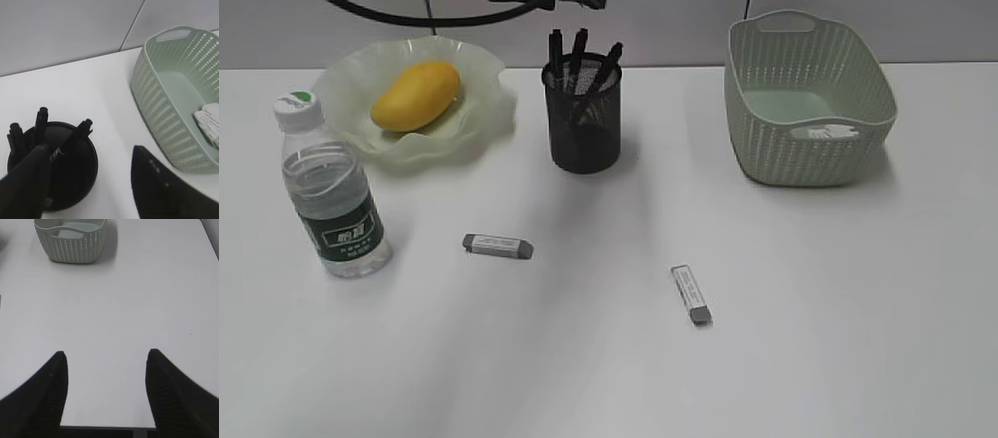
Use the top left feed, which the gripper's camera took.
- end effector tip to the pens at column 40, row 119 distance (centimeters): 10
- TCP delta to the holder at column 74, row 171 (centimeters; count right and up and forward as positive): -1, -7, 9
